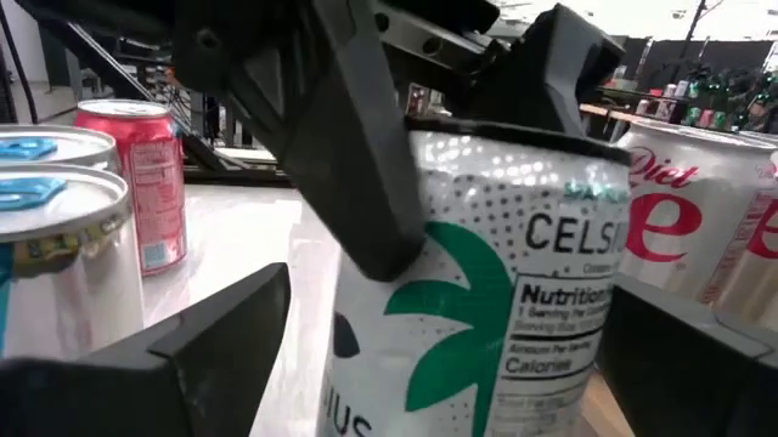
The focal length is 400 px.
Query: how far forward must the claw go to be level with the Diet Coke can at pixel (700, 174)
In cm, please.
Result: 5.9
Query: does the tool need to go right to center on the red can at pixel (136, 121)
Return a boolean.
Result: False
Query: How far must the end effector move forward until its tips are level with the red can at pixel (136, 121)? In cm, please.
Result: 16.3
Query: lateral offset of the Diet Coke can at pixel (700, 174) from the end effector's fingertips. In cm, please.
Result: right by 11.7
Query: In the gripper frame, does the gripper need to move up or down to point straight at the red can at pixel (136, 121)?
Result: up
